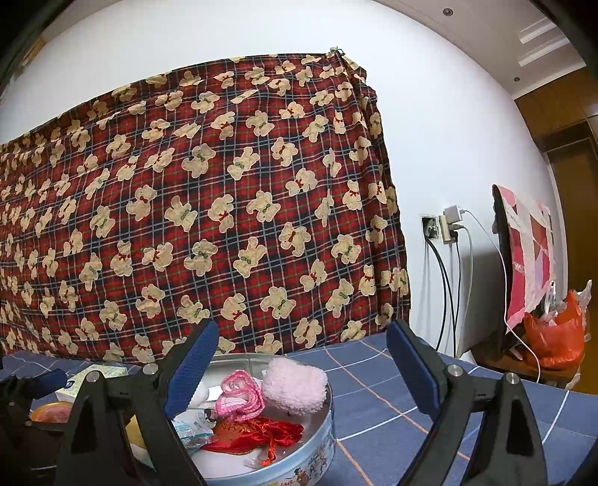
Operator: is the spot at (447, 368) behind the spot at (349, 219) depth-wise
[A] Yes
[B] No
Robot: B
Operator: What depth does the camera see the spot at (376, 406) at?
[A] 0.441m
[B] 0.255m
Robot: B
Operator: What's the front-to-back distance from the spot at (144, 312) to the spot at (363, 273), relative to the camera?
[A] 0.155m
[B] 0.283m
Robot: A
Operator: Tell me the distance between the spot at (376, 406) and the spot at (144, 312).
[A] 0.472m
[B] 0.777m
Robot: A
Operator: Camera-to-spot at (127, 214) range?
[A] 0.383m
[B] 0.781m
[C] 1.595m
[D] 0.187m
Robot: A
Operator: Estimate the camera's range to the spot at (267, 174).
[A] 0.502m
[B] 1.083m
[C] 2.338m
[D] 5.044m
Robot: A
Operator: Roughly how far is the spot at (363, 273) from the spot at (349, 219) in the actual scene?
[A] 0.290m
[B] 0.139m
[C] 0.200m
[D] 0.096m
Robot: B
